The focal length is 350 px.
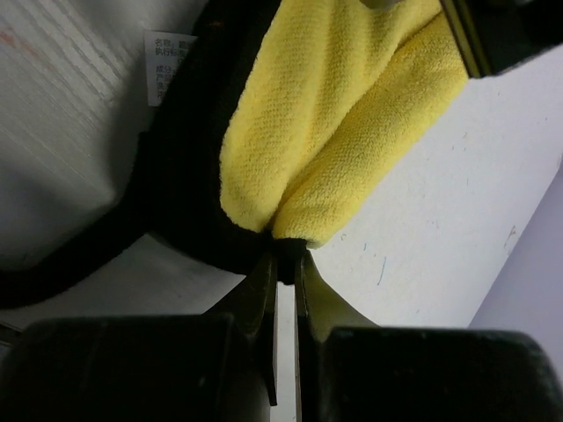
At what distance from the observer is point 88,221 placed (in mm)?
100

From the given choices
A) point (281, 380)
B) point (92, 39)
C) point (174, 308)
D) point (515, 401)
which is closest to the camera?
point (515, 401)

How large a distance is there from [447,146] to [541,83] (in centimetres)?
23.5

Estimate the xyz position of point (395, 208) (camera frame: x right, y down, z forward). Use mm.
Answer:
(74, -5, 240)

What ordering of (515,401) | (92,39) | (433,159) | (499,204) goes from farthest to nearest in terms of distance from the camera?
(499,204) > (433,159) > (92,39) > (515,401)

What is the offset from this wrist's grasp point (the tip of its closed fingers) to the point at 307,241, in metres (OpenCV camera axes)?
(0.009, -0.008, -0.010)

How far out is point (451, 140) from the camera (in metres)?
0.269

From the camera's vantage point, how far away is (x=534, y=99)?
39.8 centimetres

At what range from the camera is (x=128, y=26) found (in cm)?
9.0

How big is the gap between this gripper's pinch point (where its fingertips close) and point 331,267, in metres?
0.064

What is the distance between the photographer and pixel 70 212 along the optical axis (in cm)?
9.6

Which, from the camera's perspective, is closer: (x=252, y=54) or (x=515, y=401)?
(x=515, y=401)

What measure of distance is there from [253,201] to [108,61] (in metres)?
0.059

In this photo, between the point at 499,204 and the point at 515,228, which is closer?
the point at 499,204

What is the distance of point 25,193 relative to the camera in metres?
0.087

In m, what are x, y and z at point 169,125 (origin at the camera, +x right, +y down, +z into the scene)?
(-0.032, -0.024, 0.092)

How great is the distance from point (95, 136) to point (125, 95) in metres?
0.014

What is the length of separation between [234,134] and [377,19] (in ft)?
0.234

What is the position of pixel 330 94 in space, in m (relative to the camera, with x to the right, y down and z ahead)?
(0.015, -0.045, 0.128)

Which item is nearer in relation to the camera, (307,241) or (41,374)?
(41,374)

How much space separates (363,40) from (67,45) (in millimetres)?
95

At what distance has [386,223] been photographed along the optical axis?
0.238m

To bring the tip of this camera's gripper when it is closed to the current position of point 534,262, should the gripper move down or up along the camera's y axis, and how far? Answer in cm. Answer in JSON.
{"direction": "down", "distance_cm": 7.4}

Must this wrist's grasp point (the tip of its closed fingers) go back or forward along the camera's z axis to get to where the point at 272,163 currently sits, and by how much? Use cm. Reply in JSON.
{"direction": "back", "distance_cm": 2.9}

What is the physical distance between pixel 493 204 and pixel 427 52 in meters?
0.366

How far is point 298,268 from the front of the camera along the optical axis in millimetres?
118

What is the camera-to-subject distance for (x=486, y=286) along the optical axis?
0.603 metres
